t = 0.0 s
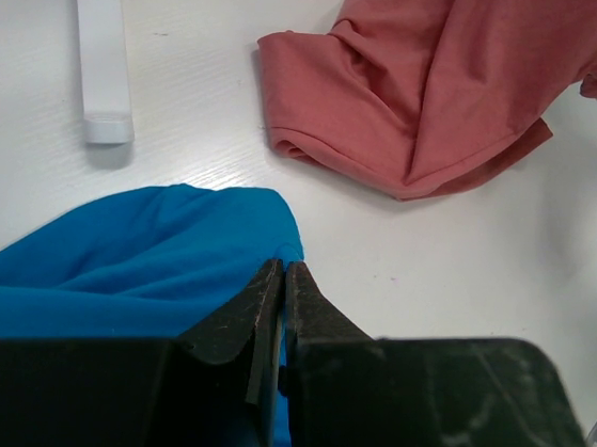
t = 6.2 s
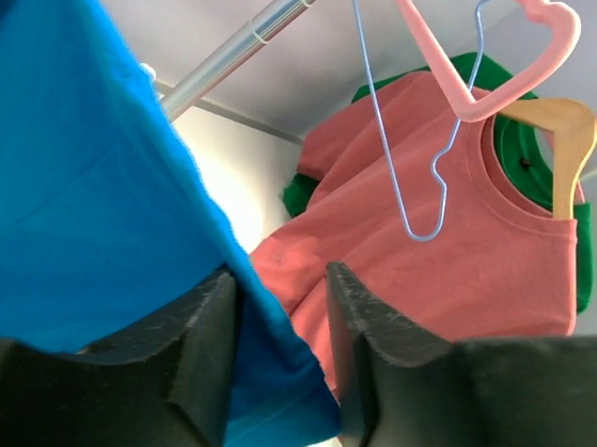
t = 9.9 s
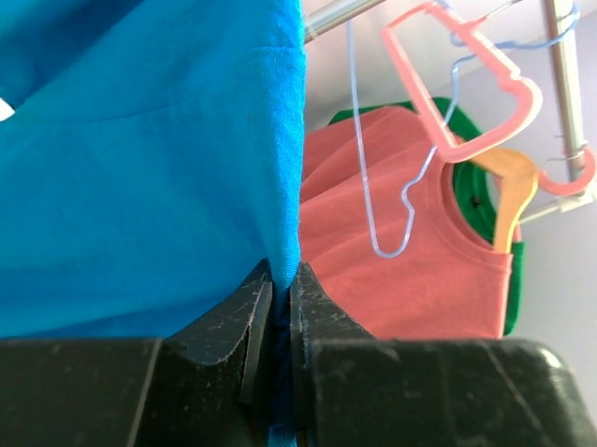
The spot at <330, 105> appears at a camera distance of 33.2 in.
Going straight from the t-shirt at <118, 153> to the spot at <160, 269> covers 2.1 in.
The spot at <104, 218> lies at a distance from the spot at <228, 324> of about 4.3 in.
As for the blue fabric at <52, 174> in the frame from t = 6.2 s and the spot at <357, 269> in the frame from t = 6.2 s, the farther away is the spot at <357, 269> in the frame from t = 6.2 s.
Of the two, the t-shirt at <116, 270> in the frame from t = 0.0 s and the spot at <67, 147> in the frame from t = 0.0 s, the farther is the spot at <67, 147> in the frame from t = 0.0 s.
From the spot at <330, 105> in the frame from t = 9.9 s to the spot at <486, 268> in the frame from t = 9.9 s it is 18.4 in.
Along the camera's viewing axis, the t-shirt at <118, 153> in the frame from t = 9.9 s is 6.8 in out.
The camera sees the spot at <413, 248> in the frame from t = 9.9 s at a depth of 22.8 in.
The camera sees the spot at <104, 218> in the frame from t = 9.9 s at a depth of 6.8 in.
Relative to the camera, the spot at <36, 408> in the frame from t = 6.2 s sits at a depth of 1.6 in.
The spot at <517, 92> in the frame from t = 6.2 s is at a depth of 8.4 in.
